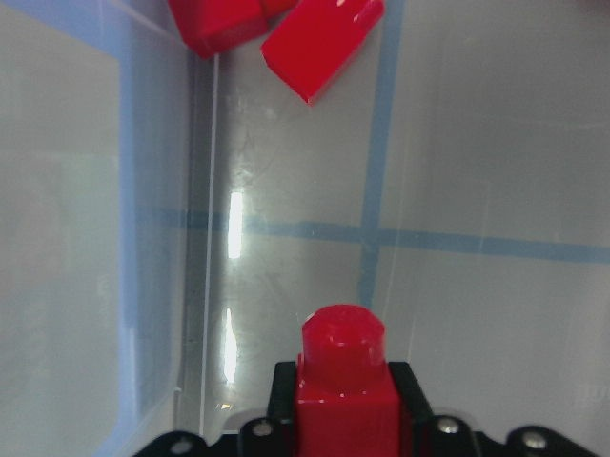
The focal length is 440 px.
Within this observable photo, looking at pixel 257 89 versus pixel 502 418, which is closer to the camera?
pixel 257 89

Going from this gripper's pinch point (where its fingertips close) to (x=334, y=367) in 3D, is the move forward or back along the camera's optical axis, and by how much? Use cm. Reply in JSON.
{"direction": "back", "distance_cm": 2.8}

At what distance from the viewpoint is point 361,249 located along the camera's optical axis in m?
0.246

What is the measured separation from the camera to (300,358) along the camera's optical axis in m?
0.154

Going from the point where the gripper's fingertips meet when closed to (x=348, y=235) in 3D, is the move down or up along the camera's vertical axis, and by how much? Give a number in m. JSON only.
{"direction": "up", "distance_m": 0.055}

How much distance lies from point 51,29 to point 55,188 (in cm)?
4.7

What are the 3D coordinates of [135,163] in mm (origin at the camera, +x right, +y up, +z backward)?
(-72, 28, -185)

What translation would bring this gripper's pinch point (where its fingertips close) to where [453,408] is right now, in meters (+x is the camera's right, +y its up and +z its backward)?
(0.073, -0.048, -0.100)

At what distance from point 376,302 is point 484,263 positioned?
0.064 m

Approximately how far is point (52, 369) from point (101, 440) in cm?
5.5

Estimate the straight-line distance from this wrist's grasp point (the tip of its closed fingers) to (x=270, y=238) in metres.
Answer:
0.105

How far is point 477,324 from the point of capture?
0.252 m

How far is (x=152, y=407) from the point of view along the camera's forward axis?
0.759ft

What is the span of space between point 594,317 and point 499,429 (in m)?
0.085

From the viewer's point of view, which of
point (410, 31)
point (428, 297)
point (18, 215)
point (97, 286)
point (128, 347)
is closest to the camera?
point (18, 215)

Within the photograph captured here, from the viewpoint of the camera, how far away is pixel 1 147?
11.4 centimetres

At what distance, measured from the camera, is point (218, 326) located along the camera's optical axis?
0.831 feet

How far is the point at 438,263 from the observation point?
246mm

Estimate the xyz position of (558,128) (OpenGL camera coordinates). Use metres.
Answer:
(0.132, 0.054, -0.233)

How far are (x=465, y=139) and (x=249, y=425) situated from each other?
0.185 m

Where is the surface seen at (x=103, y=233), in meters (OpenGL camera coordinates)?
(-0.077, -0.001, -0.166)

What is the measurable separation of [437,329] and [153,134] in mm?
183

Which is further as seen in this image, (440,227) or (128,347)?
(440,227)

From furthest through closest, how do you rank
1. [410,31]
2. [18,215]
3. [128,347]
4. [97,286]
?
1. [410,31]
2. [128,347]
3. [97,286]
4. [18,215]

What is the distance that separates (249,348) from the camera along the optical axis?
0.255m

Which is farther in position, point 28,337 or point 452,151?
point 452,151

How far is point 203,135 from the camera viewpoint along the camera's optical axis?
23.5 cm
